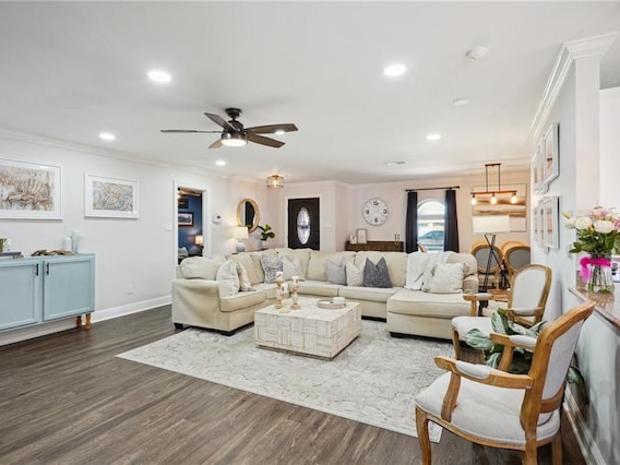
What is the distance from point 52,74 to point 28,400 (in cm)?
247

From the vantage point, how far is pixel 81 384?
289cm

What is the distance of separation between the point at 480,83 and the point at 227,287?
134 inches

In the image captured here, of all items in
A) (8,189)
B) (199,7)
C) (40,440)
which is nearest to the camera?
(199,7)

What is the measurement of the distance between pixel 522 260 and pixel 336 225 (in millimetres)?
3952

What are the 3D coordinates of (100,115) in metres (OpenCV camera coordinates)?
(-2.11, -1.19, 3.49)

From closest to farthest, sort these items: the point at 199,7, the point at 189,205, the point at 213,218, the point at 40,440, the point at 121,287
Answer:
the point at 199,7 → the point at 40,440 → the point at 121,287 → the point at 213,218 → the point at 189,205

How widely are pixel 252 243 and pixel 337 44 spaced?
6.44m

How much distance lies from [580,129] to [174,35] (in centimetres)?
259

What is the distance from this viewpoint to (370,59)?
2366 mm

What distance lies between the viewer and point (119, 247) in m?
5.22

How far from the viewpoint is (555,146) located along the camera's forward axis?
108 inches

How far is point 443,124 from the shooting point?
3885 mm

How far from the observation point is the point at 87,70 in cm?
251

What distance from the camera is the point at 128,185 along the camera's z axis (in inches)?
210

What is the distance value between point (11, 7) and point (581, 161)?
339 cm

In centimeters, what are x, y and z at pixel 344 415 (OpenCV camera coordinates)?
(24, 126, 239)

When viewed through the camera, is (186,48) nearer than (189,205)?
Yes

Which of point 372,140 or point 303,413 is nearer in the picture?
point 303,413

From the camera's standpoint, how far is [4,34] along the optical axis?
6.73ft

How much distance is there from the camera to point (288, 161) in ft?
19.2

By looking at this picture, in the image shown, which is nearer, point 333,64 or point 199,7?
point 199,7
